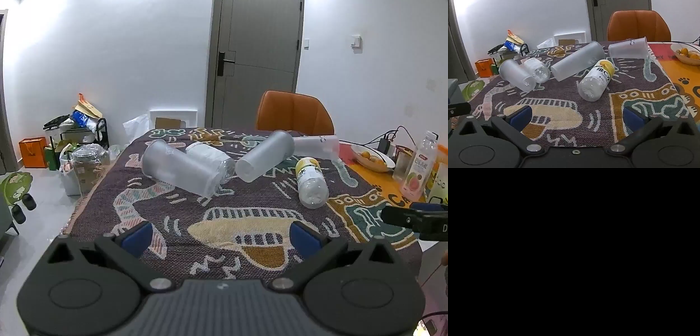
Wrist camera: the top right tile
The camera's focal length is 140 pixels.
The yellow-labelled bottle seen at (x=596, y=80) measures 58mm across.
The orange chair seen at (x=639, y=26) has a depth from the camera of 901mm.
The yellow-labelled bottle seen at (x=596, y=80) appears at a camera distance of 329mm.
